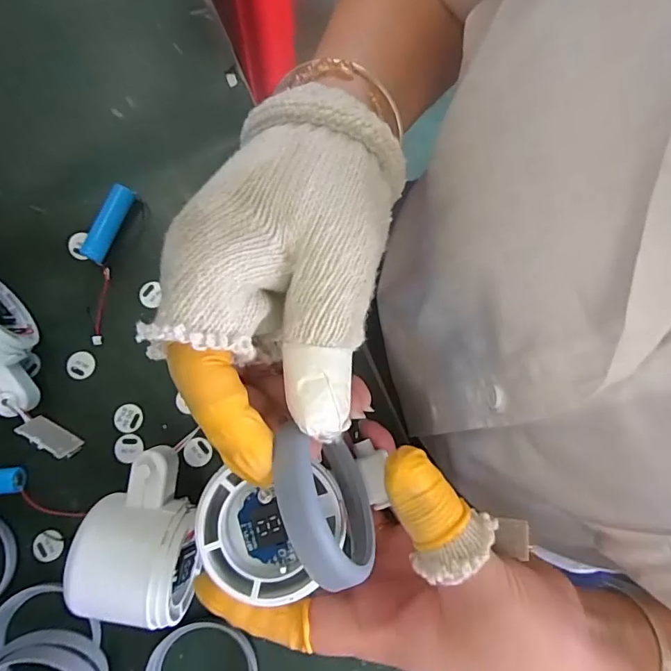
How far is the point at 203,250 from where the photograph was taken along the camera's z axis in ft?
0.505

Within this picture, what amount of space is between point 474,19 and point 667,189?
14.1cm

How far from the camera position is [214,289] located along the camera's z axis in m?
0.152

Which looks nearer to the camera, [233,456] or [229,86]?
[233,456]

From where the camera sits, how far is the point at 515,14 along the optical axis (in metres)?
0.185

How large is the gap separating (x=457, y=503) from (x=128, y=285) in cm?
23.9

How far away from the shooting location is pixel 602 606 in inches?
8.64

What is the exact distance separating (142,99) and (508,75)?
0.260 meters

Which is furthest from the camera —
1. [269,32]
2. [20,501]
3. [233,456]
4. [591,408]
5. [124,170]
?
[269,32]

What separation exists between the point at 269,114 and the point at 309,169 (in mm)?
39

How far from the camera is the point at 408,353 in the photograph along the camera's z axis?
0.315 m

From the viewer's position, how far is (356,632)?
19.4 cm

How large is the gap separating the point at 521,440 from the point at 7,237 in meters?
0.326

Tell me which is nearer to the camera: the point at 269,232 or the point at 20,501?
the point at 269,232

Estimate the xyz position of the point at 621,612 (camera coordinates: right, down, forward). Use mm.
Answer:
(128, 124, 220)

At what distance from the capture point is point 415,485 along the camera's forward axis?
18.2cm

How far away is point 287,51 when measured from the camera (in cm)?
76.9

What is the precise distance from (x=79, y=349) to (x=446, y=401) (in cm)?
22.6

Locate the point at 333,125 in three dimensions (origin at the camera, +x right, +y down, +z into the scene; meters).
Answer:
(-0.001, -0.078, 0.182)

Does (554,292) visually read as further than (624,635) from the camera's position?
No

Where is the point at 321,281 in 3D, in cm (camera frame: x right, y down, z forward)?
(-0.4, -1.8, 16.2)

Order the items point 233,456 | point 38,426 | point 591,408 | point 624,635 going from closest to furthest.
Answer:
point 233,456 → point 591,408 → point 624,635 → point 38,426

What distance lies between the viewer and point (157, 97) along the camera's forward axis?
342mm
